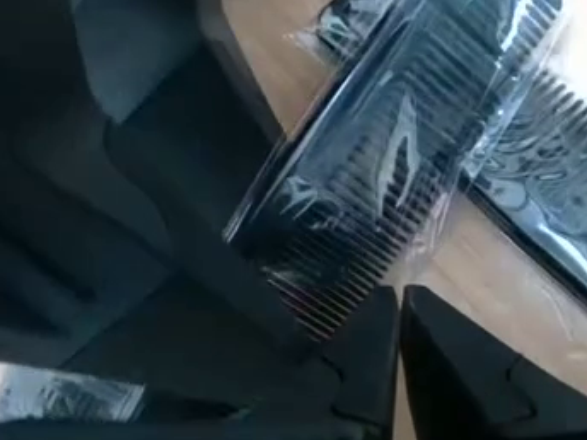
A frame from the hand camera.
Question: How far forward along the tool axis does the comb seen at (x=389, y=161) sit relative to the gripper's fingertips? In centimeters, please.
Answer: 2.4 cm from the fingertips.

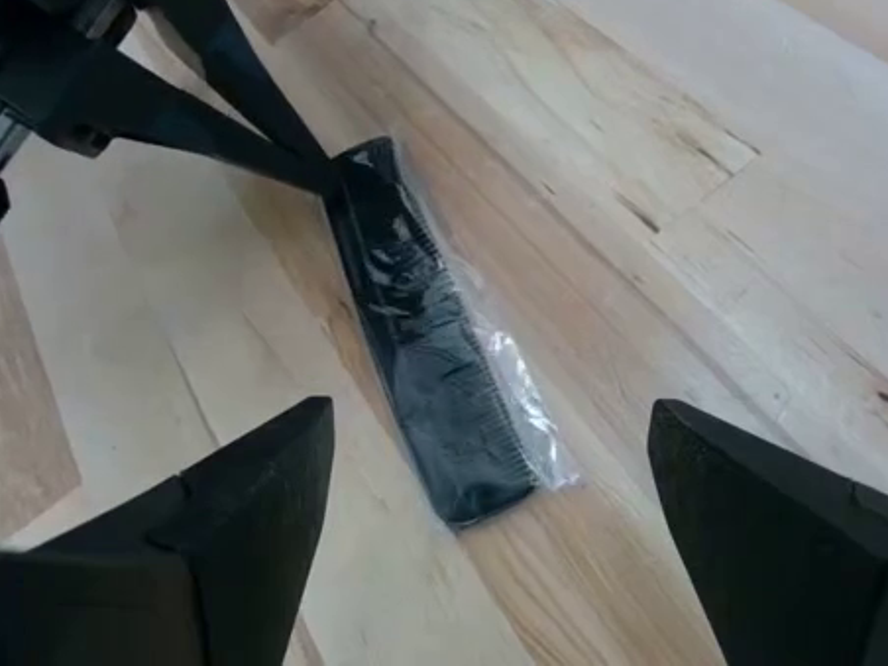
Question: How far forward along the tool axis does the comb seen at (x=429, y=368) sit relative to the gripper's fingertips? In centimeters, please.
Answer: 6.6 cm from the fingertips.

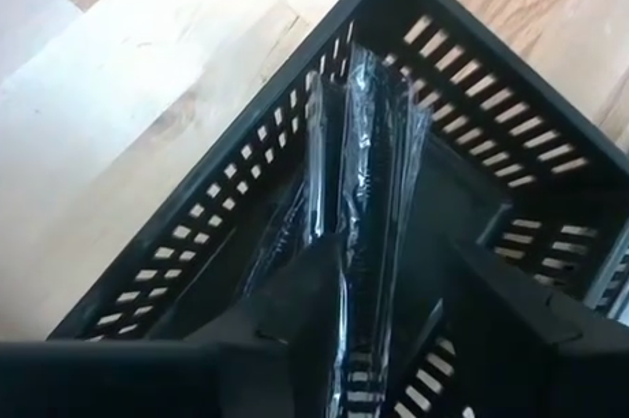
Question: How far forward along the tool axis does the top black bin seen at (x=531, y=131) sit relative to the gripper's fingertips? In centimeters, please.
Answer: 5.1 cm from the fingertips.

